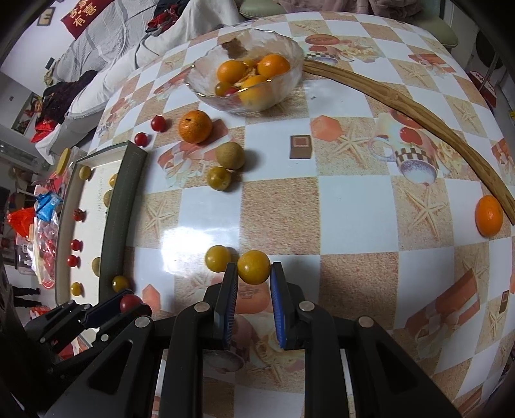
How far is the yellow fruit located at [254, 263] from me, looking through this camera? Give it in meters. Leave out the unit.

0.113

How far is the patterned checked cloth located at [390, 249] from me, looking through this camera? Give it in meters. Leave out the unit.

0.126

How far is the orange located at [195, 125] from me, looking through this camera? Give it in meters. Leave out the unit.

0.175

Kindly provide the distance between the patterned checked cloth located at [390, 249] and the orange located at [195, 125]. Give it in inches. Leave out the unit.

8.1

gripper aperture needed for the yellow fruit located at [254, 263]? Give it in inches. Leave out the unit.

0.8

